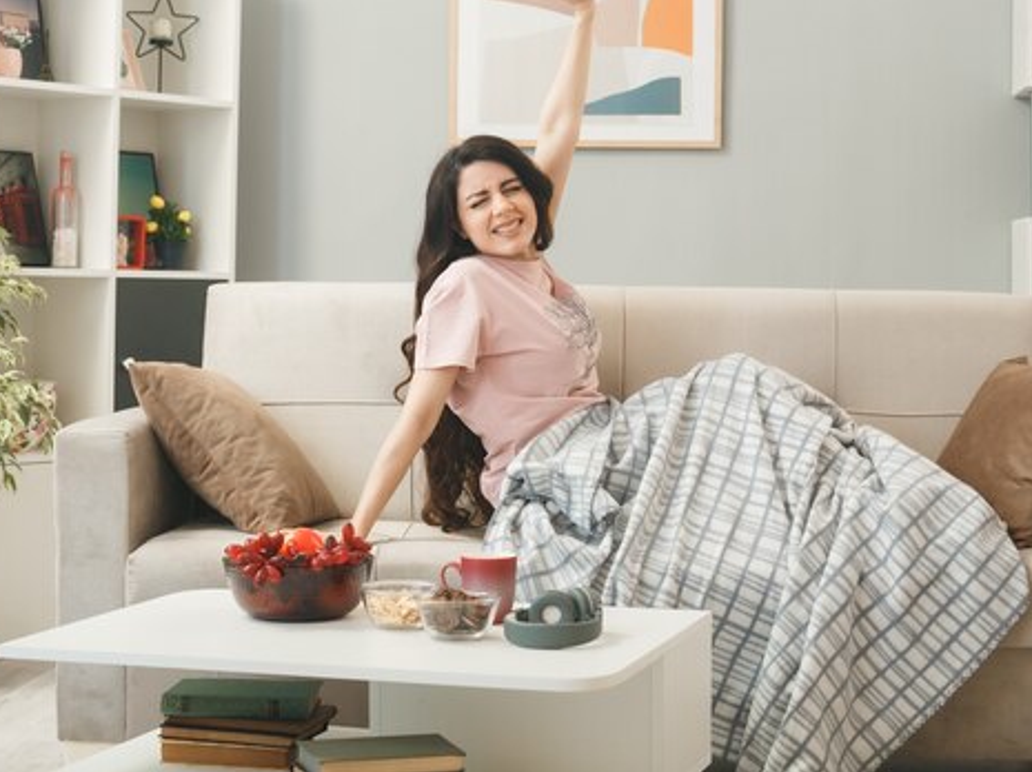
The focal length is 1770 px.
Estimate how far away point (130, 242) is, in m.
4.57
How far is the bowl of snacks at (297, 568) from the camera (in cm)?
223.2
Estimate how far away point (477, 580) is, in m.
2.20
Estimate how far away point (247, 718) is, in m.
2.21
